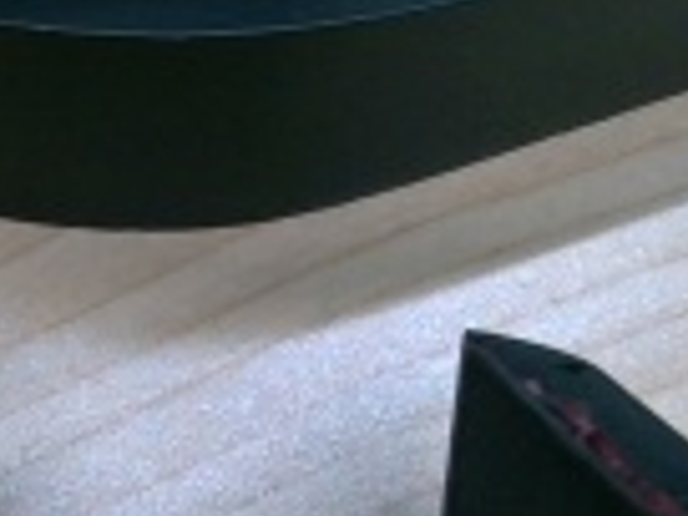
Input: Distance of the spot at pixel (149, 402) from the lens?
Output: around 115 millimeters
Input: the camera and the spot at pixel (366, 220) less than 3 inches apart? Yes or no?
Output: no
